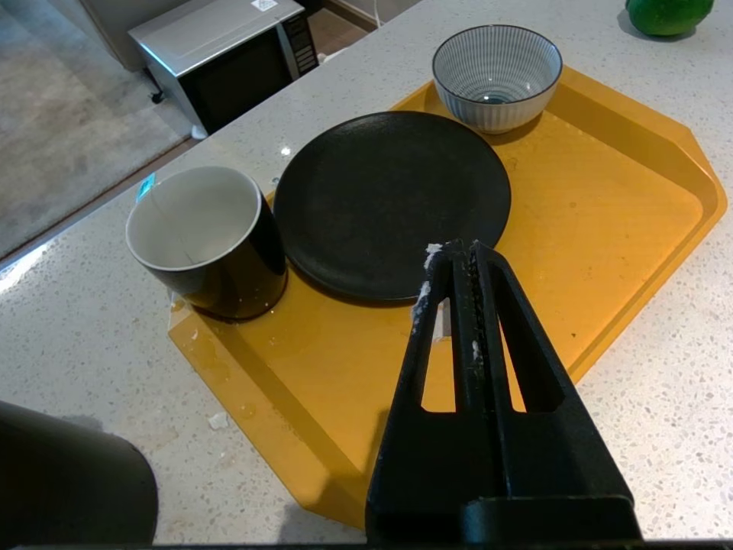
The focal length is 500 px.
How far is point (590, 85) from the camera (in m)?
0.47
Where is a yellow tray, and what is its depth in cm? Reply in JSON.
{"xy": [619, 222], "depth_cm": 41.3}
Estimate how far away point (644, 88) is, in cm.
49.9
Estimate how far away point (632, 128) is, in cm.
44.0
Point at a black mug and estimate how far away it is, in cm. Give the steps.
Position in the image: (207, 241)
Edge pixels: (158, 185), (279, 299)
Apparent span = √((279 − 158)² + (299 − 185)²) = 166 px
True span ≈ 11.5 cm
Distance from the camera = focal length × true span ÷ apparent span = 500 × 11.5 ÷ 166 = 34.6 cm
